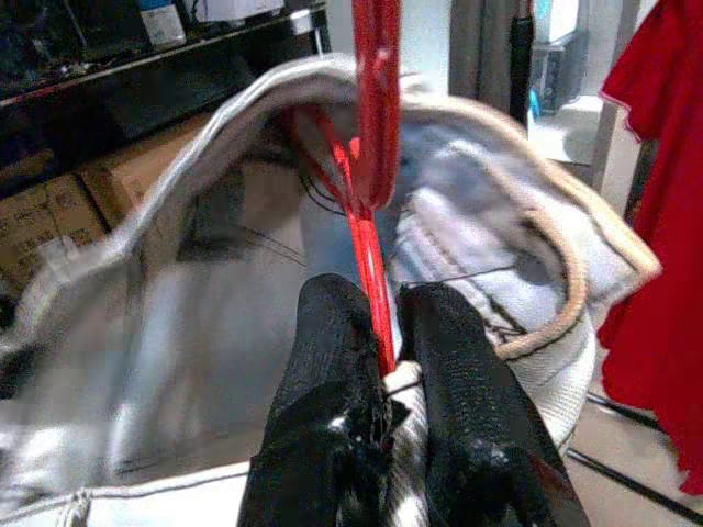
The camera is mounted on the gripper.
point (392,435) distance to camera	6.5 centimeters
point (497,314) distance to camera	10.1 centimeters
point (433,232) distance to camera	11.3 centimeters
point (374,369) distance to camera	6.6 centimeters
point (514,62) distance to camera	59.2 centimeters
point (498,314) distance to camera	10.0 centimeters
